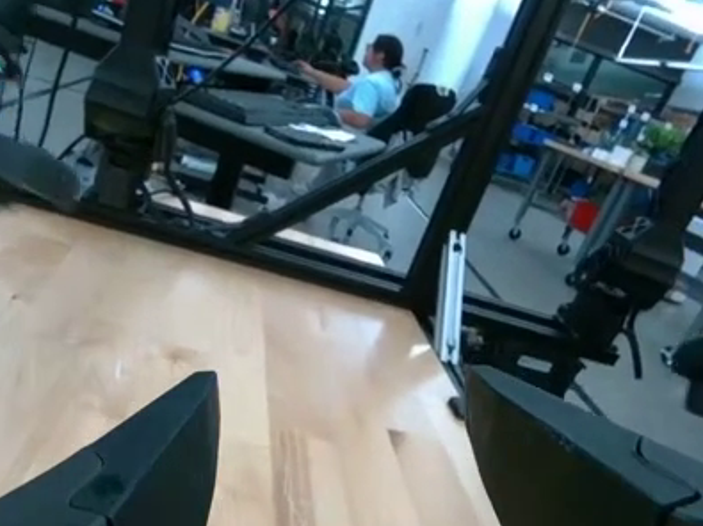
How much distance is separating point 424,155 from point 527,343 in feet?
0.89

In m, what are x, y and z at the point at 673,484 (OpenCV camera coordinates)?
(0.035, 0.024, 0.065)

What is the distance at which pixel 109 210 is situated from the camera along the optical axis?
58.9cm

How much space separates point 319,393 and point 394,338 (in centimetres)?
17.0

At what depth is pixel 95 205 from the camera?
0.58 metres

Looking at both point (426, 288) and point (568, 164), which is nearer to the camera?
point (426, 288)

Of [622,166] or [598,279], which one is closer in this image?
[598,279]

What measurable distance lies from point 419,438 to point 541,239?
4.76 meters

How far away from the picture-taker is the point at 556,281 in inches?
160.13

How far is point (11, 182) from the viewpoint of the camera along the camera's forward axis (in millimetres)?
259

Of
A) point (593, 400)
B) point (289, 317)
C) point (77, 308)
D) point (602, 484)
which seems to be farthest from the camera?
point (593, 400)

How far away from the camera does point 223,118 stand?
1063mm

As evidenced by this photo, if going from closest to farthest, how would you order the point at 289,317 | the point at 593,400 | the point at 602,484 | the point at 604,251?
the point at 602,484 → the point at 289,317 → the point at 604,251 → the point at 593,400

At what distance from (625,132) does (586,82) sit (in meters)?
0.52

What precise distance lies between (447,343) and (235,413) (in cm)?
28.0

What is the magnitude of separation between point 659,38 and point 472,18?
144.3 cm

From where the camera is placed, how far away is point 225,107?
1085mm

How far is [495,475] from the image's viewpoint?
3.74 inches

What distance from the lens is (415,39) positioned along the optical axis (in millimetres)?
4579

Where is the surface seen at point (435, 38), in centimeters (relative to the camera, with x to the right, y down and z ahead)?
(62.4, -172.1, 458.0)

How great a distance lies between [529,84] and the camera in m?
0.61

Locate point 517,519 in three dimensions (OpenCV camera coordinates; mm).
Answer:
(25, 39, 89)

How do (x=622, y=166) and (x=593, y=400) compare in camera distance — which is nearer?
(x=593, y=400)
